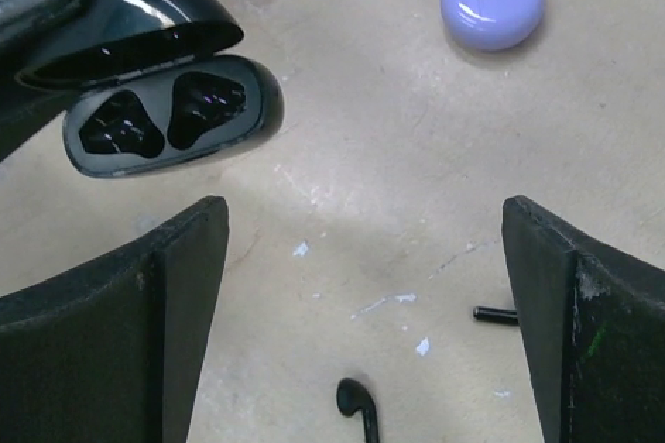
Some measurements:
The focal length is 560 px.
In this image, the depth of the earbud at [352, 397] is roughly 23.5 cm.
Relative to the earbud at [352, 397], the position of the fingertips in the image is higher.
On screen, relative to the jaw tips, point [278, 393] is lower.
